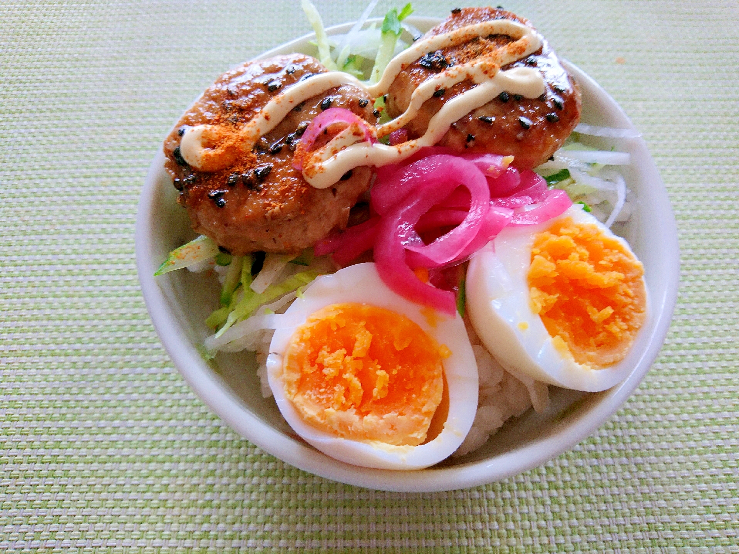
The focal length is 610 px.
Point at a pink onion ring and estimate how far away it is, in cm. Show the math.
Location: (324, 125)
Opposite edges: (295, 149), (358, 115)
Size in pixels = sqrt((358 - 295)^2 + (149 - 115)^2) = 72 px
Actual size: about 1.7 cm
Distance = focal length * actual size / size in pixels = 610 * 1.7 / 72 = 14.4 cm
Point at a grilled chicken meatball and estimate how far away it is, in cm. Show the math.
Location: (267, 167)
Opposite edges: (251, 250), (282, 55)
Size in pixels = sqrt((282 - 251)^2 + (250 - 55)^2) = 197 px
Actual size: about 4.8 cm
Distance = focal length * actual size / size in pixels = 610 * 4.8 / 197 = 14.9 cm
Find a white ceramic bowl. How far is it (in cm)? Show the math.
Location: (513, 439)
Opposite edges: (165, 343), (672, 313)
Size in pixels = sqrt((672 - 165)^2 + (343 - 313)^2) = 508 px
Actual size: about 12.6 cm
Distance = focal length * actual size / size in pixels = 610 * 12.6 / 508 = 15.1 cm
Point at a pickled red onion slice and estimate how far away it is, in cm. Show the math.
Location: (402, 272)
Opposite edges: (377, 225), (450, 314)
Size in pixels = sqrt((450 - 377)^2 + (314 - 225)^2) = 115 px
Actual size: about 2.7 cm
Distance = focal length * actual size / size in pixels = 610 * 2.7 / 115 = 14.3 cm
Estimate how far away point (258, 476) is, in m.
0.164
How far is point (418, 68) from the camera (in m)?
0.160
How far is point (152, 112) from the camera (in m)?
0.226
